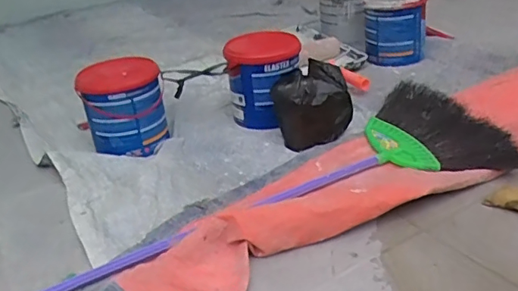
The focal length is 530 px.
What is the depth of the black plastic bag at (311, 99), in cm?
112.2
